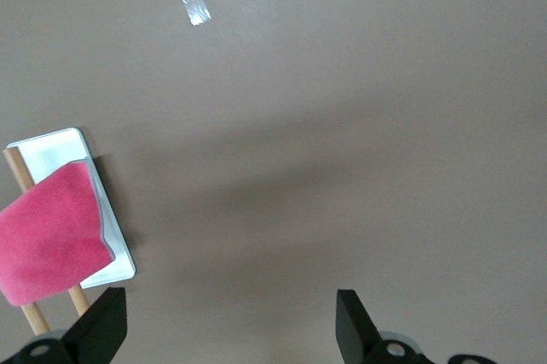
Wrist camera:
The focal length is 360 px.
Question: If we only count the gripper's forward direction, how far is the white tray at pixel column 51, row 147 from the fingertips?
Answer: 33.7 cm or so.

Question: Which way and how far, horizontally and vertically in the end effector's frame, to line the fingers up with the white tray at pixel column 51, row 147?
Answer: You'd move 27.7 cm to the left and 5.2 cm up.

